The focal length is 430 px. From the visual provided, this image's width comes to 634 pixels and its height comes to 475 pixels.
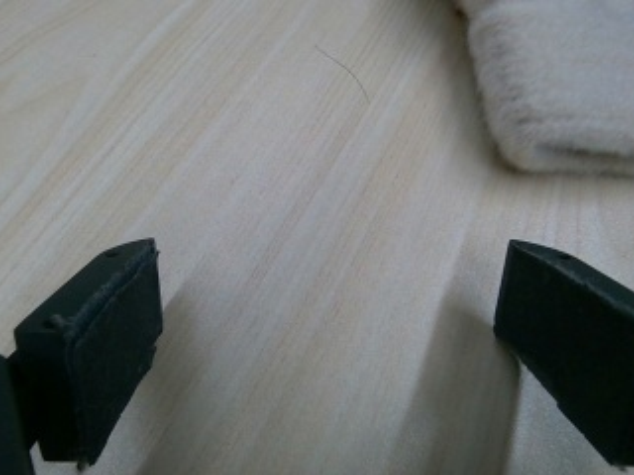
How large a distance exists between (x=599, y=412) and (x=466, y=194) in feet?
0.218

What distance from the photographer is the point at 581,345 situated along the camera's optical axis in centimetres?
7.5

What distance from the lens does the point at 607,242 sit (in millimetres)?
120

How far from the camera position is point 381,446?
9.3 centimetres

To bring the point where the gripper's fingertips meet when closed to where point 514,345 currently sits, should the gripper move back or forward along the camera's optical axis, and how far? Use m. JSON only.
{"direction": "back", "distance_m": 0.022}

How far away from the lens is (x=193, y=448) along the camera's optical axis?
0.090 meters

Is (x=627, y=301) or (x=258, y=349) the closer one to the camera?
(x=627, y=301)

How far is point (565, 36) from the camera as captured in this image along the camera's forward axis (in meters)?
0.140

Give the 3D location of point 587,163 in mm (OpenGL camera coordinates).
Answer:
(78, 22, -129)

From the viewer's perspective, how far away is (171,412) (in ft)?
0.307

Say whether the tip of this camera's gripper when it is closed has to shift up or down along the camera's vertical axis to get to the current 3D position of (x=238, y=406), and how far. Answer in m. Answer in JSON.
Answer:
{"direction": "down", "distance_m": 0.030}

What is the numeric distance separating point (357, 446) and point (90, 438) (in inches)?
2.19

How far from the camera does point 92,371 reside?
6.0cm

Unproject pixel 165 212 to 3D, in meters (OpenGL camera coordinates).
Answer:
(-0.042, 0.007, -0.117)

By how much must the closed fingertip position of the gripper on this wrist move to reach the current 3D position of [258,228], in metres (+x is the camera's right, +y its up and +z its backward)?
(-0.019, 0.010, -0.002)

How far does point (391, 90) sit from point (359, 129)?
2.1 cm

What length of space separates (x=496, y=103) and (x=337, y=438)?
0.349ft

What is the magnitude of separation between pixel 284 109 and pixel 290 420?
9.1 centimetres

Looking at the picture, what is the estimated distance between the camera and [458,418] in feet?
0.318

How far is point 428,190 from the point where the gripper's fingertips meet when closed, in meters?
0.037

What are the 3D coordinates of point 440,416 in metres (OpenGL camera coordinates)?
(0.027, -0.040, -0.097)

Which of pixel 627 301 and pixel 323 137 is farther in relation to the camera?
pixel 323 137

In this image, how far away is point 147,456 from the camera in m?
0.089

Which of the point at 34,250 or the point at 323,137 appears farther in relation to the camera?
the point at 323,137

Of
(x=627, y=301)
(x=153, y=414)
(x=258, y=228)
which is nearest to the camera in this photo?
(x=627, y=301)

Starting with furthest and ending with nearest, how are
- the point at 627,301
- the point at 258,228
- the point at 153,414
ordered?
the point at 258,228, the point at 153,414, the point at 627,301
